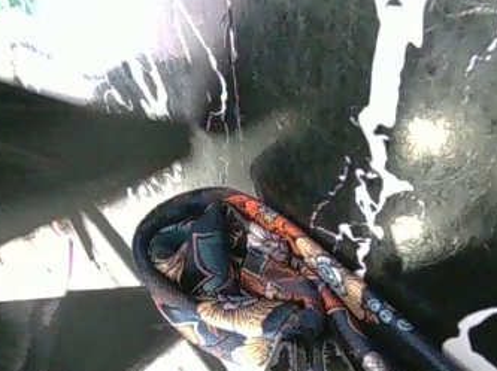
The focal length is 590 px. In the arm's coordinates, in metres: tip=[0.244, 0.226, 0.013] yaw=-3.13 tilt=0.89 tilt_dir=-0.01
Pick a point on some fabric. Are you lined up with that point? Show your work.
Fabric: at (238, 276)
Where the gripper would land if lowered straight down: (335, 327)
Offset right in the picture ~ -0.020 m
Offset up in the picture ~ 0.014 m
Picture right, in the arm's axes = (cos(yaw), sin(yaw)) = (cos(-3.13), sin(-3.13)) = (-1.000, -0.012)
Picture up, in the arm's axes = (-sin(yaw), cos(yaw)) = (0.012, -1.000)
Move = offset right * picture right + offset up * picture up = -0.020 * (-1.000, -0.012) + 0.014 * (0.012, -1.000) = (0.020, -0.014) m
Target = tip + move = (0.244, 0.226) + (0.020, -0.014) = (0.264, 0.212) m
Distance to move = sqrt(0.020**2 + (-0.014)**2) = 0.024 m
Lined up (within 0.02 m)? 0.024 >= 0.02, so no
